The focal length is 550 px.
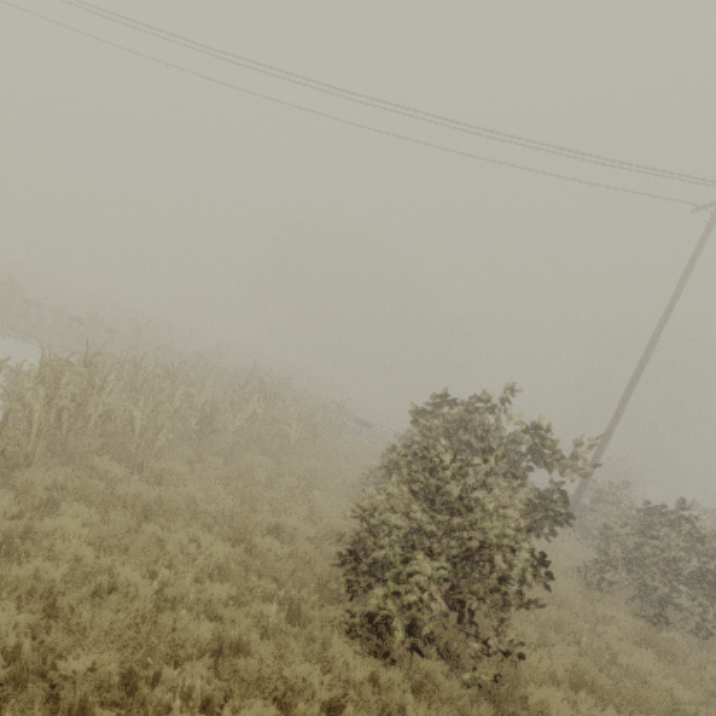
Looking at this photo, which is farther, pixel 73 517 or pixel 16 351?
pixel 16 351

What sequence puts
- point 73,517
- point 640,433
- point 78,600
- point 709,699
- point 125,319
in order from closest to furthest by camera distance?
1. point 78,600
2. point 73,517
3. point 709,699
4. point 125,319
5. point 640,433

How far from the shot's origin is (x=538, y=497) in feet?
31.8

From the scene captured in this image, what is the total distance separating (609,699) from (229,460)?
8381 millimetres

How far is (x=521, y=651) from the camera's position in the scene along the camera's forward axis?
24.3 ft

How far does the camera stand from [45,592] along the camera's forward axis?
17.2ft

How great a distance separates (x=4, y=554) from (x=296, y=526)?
4.42 m

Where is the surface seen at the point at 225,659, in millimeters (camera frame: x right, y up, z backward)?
(-1268, -2901, -4926)

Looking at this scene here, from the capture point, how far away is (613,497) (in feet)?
68.2

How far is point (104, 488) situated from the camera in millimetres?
7943

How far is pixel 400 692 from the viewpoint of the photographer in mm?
5813

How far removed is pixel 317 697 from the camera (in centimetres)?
500

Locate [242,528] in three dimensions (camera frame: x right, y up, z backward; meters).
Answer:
(-1.85, -2.75, -8.48)

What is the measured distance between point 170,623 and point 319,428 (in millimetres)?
12786

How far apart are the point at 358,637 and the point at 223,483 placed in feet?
18.2

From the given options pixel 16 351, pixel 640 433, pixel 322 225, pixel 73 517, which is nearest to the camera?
pixel 73 517

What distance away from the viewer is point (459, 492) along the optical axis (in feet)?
22.2

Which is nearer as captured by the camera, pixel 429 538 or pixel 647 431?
pixel 429 538

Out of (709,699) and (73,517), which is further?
(709,699)
